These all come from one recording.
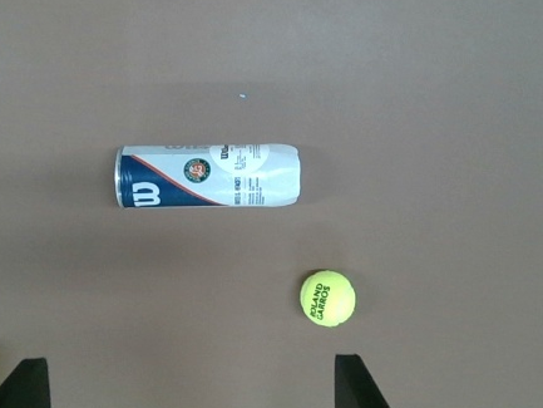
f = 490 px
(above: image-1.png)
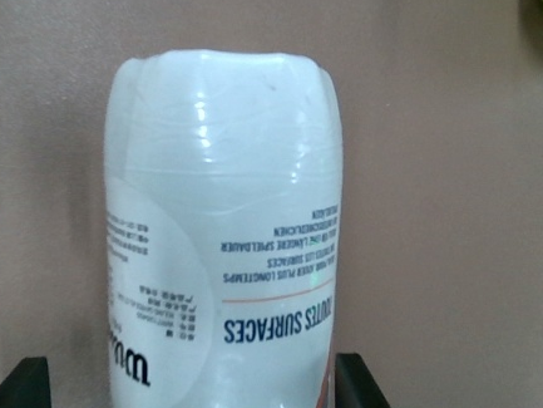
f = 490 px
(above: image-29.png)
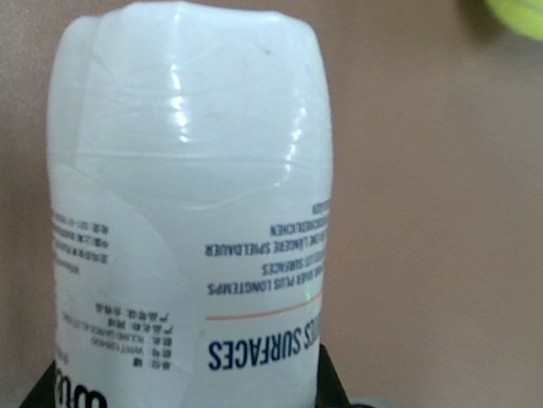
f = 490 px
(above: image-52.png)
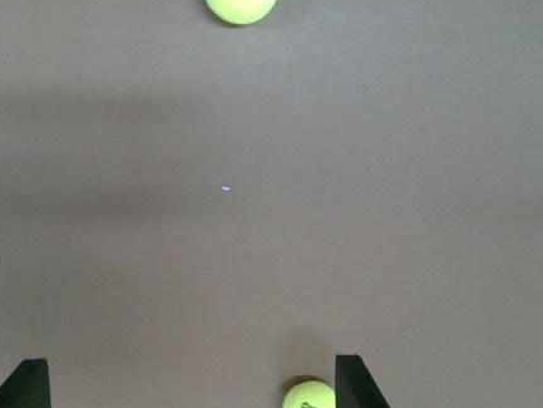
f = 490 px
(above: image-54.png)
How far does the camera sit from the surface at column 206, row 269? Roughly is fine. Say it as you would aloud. fifty-four centimetres
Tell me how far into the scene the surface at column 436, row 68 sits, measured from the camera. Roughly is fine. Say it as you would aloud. fifty-one centimetres
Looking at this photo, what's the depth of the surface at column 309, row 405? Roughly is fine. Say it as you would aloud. fifty-four centimetres
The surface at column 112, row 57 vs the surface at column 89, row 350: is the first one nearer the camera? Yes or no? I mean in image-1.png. yes
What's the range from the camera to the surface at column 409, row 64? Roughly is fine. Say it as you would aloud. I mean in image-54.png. fifty-one centimetres
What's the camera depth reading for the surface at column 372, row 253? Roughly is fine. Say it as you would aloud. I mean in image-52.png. twenty-two centimetres
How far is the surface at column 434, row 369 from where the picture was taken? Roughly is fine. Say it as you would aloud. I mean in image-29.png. twenty-three centimetres
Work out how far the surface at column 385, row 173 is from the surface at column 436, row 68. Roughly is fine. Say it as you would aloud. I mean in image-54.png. twelve centimetres
